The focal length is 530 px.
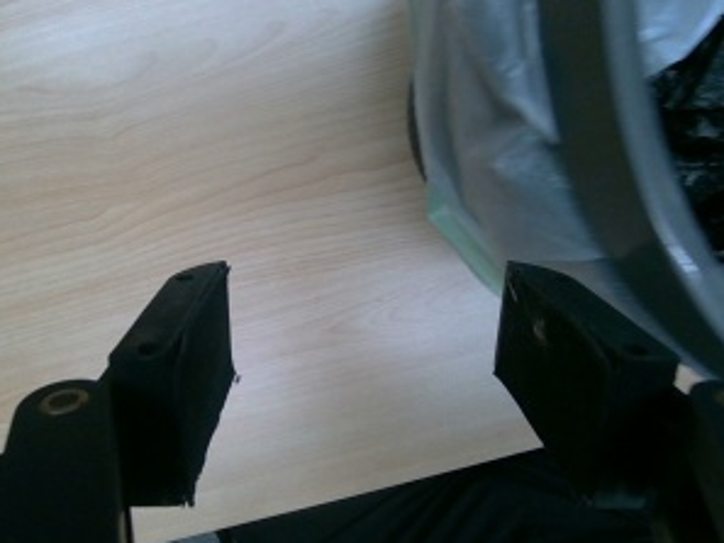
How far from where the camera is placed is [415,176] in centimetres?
39.6

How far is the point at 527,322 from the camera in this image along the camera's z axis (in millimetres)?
94

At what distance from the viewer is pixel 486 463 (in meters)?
0.476

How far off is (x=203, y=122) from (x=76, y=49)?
0.099m

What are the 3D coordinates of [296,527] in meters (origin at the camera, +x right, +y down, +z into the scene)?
(-0.057, 0.222, 0.452)

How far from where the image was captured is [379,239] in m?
0.400

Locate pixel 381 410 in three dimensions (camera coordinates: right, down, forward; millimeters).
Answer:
(15, 111, 423)

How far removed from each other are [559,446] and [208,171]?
0.338 meters

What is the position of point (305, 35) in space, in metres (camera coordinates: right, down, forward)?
(-0.040, -0.166, 0.370)

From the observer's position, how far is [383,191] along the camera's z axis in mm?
395

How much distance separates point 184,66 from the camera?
362 millimetres

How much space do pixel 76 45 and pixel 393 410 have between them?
0.357 meters

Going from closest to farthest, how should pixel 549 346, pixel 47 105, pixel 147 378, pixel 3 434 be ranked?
pixel 147 378 < pixel 549 346 < pixel 47 105 < pixel 3 434

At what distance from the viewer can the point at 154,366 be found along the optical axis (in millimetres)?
67

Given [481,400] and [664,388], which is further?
[481,400]

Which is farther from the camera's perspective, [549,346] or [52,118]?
[52,118]

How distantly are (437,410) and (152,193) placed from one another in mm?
276

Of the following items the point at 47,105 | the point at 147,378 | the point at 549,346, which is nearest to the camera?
the point at 147,378

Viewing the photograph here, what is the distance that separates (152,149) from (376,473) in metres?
0.306

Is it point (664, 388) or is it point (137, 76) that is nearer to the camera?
point (664, 388)

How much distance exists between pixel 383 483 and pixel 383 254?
0.188 meters

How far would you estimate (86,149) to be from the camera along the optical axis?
1.186 feet

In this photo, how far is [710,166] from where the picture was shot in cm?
23.1
